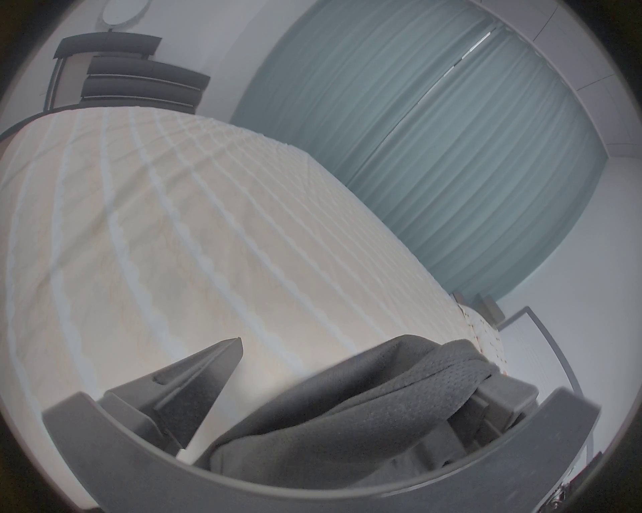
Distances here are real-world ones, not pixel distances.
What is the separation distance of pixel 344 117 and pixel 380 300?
1510 millimetres

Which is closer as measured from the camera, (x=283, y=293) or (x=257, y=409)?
(x=257, y=409)

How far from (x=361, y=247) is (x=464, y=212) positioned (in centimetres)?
118.2

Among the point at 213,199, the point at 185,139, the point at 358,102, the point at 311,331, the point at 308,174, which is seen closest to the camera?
the point at 311,331

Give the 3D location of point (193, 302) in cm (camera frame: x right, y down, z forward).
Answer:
(-12.2, 4.5, 14.1)

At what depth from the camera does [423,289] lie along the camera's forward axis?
26.04 inches

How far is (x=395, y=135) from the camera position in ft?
3.620

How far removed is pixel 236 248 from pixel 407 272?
642 mm

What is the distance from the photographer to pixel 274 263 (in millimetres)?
246

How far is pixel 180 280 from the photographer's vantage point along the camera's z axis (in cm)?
14.5

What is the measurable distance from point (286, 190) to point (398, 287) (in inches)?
16.80

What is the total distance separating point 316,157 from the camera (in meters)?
1.412

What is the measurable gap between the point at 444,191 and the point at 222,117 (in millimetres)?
2445

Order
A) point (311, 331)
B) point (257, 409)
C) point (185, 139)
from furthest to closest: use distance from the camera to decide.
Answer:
point (185, 139) > point (311, 331) > point (257, 409)

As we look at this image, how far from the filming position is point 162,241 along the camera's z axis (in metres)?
0.152

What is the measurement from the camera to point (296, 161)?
757 millimetres

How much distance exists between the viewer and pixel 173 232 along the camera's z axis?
168 millimetres

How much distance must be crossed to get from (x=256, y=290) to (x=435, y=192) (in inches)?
56.53

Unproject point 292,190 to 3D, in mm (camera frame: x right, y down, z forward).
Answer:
(-79, -187, 470)

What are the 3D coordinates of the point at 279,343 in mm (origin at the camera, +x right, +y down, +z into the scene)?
(-44, 94, 171)

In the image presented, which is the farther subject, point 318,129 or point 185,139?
point 318,129

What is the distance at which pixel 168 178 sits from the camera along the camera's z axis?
204 mm

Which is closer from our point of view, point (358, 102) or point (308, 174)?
point (308, 174)
